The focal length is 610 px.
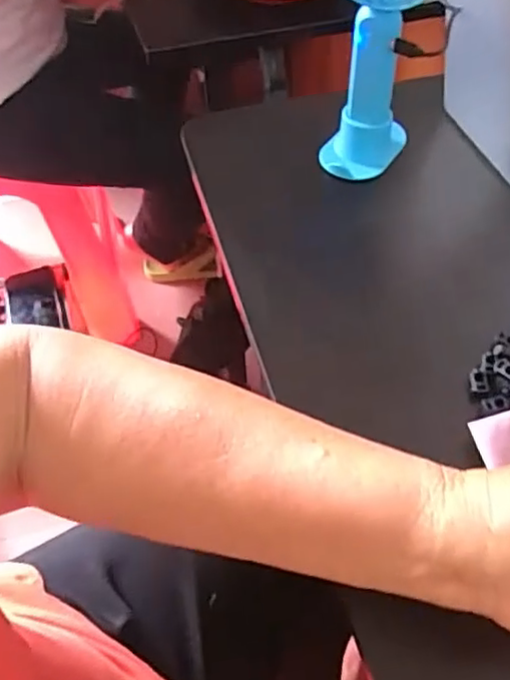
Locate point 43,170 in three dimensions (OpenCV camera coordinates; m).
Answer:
(-0.319, -0.258, 0.934)

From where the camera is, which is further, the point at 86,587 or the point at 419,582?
the point at 86,587

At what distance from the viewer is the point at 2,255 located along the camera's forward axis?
1.509 m

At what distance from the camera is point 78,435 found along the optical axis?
28.6 cm

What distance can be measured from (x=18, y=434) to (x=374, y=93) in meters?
0.337

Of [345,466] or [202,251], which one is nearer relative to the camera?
[345,466]

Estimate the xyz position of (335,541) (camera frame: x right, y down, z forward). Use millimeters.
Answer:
(33, 80, 250)

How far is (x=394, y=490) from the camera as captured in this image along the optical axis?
23.9 cm

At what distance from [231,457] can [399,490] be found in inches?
2.82

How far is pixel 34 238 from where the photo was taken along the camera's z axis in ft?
4.853

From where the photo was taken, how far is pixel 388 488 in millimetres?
241

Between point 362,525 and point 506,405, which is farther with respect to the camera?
point 506,405

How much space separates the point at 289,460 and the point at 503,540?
3.45 inches

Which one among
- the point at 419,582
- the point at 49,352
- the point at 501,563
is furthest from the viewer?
the point at 49,352

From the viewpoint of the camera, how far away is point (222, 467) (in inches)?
10.49

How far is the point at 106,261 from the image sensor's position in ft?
3.989

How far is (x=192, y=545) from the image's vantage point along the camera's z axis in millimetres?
297

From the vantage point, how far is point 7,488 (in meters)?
0.299

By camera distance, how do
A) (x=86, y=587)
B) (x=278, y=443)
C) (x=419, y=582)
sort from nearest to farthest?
(x=419, y=582) → (x=278, y=443) → (x=86, y=587)

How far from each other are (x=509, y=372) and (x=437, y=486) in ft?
0.431

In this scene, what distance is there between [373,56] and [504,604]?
13.89 inches

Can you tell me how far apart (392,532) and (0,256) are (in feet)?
4.788

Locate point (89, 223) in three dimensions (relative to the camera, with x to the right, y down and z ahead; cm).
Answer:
(-30.0, -21.4, 112.7)
